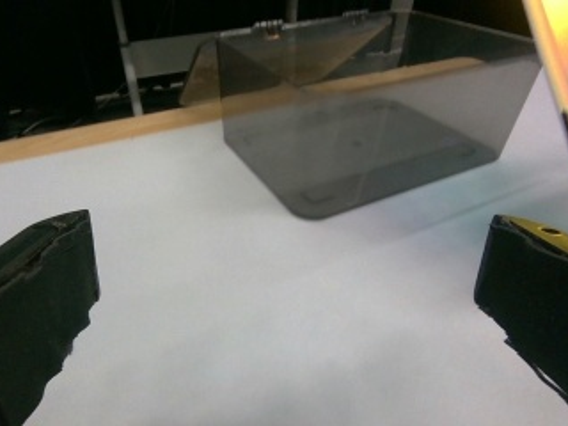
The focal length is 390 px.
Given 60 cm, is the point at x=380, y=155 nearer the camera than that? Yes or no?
Yes.

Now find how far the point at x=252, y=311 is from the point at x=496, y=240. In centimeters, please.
16.6 cm.

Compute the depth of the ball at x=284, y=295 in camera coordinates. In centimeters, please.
I can't see the ball here.

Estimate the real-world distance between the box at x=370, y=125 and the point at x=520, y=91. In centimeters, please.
15.3 cm.

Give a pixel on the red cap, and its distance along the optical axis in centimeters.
The camera can't see the red cap from here.

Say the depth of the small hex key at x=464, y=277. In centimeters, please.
I can't tell, because I don't see any small hex key.

